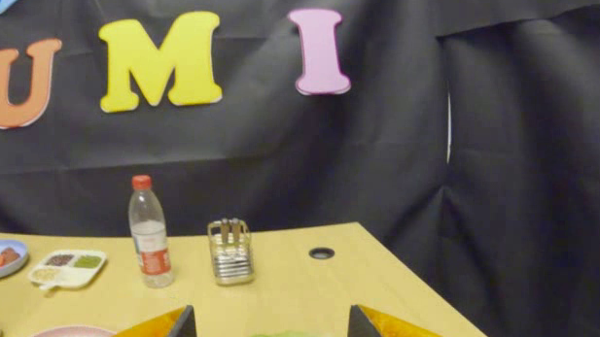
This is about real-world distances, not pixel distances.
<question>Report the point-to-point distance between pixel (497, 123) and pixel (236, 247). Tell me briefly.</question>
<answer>28.1 inches</answer>
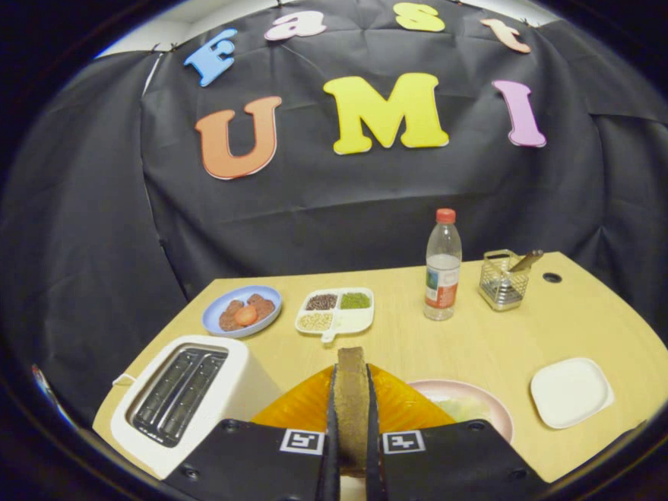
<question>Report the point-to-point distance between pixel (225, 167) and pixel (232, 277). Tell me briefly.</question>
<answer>18.5 inches</answer>
